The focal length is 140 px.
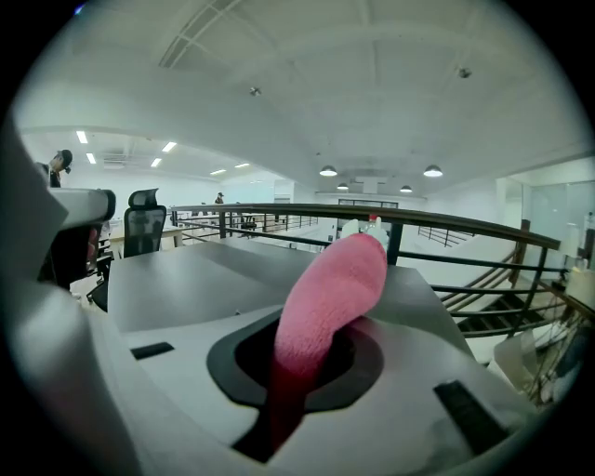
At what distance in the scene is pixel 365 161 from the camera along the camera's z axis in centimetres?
528.0

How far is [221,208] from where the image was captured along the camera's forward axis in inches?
48.61

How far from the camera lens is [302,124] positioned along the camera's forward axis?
3.55 metres

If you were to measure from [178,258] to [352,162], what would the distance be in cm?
671.4

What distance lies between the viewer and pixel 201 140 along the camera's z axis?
7.193ft

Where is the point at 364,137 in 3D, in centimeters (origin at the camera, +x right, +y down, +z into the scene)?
(217.7, -310.4, 370.5)

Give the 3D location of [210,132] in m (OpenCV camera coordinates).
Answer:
(-1.780, -2.101, 2.250)

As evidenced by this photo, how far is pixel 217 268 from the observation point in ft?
1.65

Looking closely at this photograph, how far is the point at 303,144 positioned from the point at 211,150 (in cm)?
347.8

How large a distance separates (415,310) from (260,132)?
4.32 meters

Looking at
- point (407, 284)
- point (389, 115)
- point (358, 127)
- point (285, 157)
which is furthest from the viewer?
point (285, 157)

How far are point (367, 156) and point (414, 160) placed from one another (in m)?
1.88

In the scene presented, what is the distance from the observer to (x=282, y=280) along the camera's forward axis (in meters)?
0.46

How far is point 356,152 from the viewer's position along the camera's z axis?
478.4 centimetres

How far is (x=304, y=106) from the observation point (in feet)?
9.14

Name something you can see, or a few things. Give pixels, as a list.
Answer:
- pink cloth (330, 293)
- office chair (144, 228)

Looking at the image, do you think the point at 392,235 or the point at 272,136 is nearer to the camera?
the point at 392,235

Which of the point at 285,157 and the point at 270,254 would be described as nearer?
the point at 270,254
